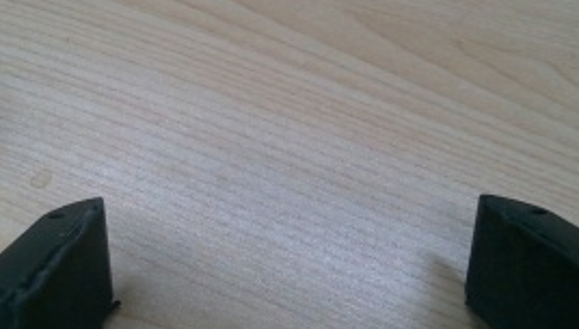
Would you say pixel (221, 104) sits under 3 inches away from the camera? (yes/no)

no

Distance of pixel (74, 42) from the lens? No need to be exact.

14 centimetres, roughly.

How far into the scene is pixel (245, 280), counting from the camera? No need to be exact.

Approximately 10 centimetres.

